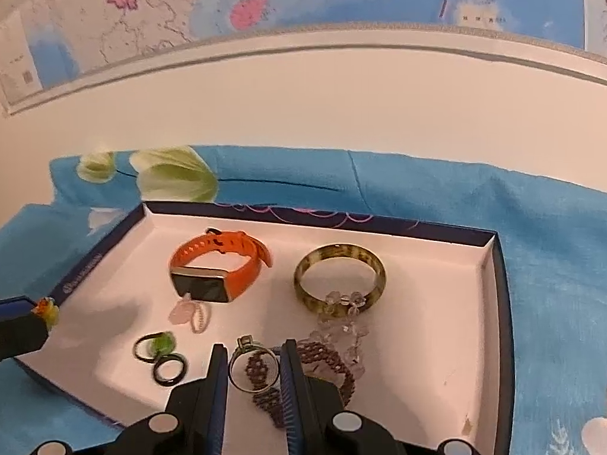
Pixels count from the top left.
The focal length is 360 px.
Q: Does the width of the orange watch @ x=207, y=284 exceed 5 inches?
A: Nope
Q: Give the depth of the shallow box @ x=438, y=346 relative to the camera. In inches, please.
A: 7.3
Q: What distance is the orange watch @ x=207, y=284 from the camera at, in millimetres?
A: 236
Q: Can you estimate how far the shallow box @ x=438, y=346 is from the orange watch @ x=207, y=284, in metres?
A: 0.148
